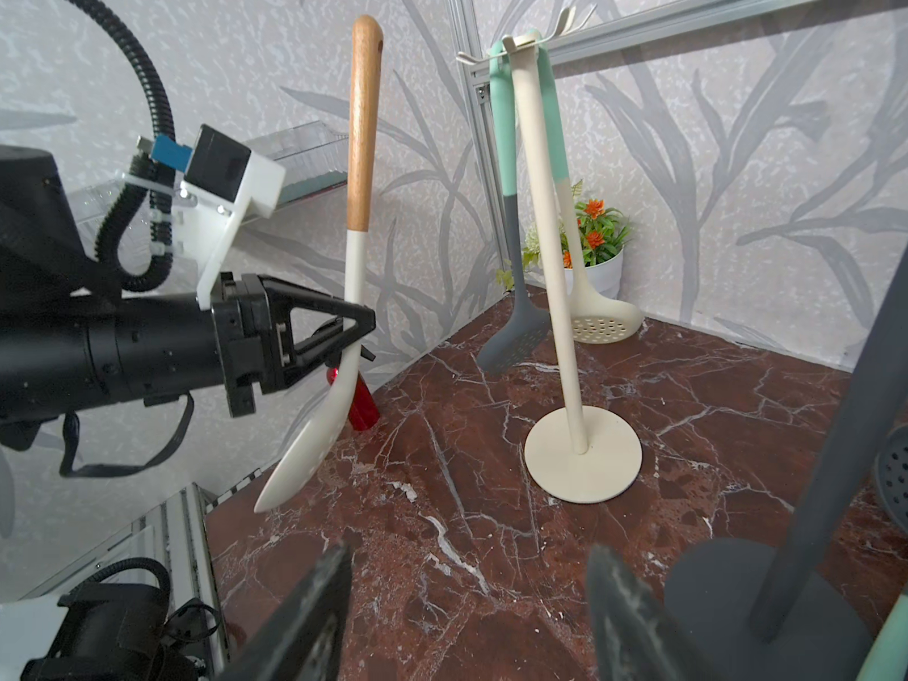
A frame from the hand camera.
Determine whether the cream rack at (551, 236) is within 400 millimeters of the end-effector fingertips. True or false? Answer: true
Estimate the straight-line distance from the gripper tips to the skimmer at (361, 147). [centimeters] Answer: The distance from the fingertips to the skimmer at (361, 147) is 24.8 centimeters.
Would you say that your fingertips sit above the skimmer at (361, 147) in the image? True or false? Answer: False.
